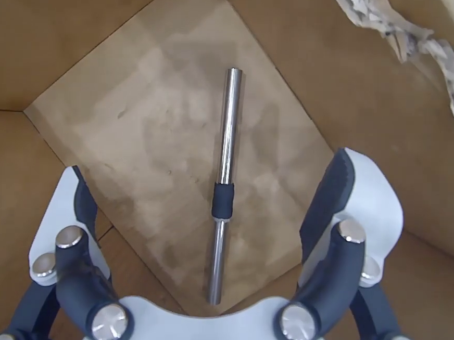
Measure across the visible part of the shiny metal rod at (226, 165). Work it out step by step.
Real size ≈ 23.4 cm
Edge pixels: (212, 304), (236, 67)
Size in pixels = sqrt((236 - 212)^2 + (304 - 67)^2) = 238 px
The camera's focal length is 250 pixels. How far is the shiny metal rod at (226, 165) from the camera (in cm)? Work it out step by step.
Depth = focal length * real size / size in pixels = 250 * 23.4 / 238 = 24.6 cm
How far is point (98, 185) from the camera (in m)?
0.252
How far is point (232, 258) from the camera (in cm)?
25.9
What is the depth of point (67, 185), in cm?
10.6
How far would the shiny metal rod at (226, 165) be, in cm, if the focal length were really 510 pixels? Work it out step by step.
Depth = focal length * real size / size in pixels = 510 * 23.4 / 238 = 50.1 cm
